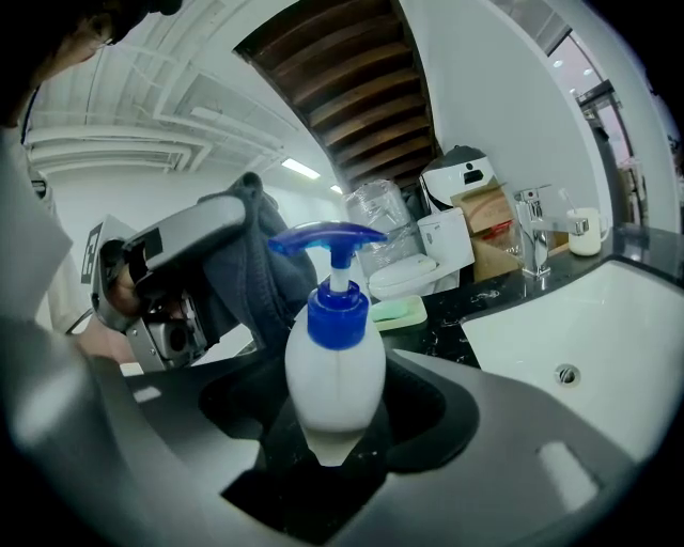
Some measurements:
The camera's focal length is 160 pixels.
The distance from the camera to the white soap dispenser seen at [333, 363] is 65 millimeters.
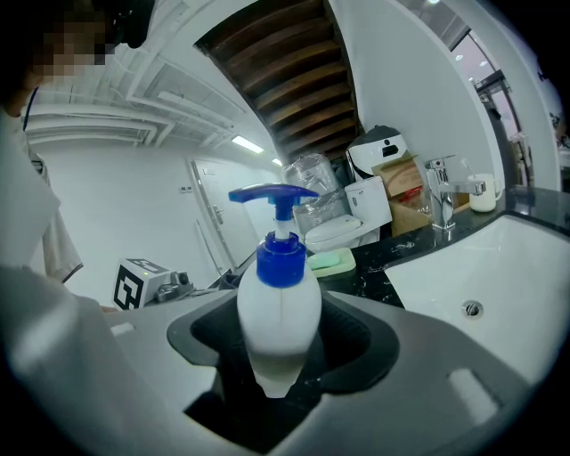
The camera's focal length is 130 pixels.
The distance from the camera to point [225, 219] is 2213 millimeters.
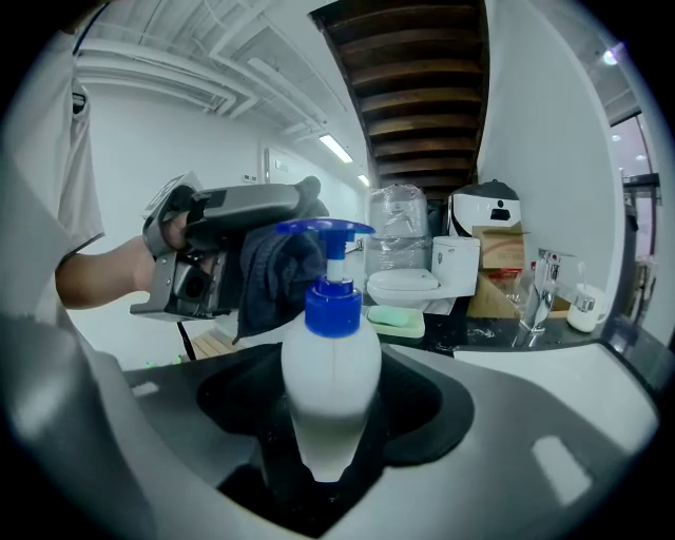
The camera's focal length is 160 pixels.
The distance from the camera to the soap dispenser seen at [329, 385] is 62 millimeters.
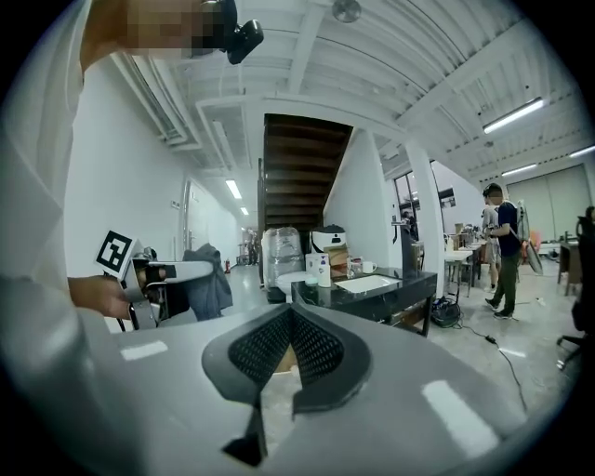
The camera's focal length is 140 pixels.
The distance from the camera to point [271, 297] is 1817 millimeters.
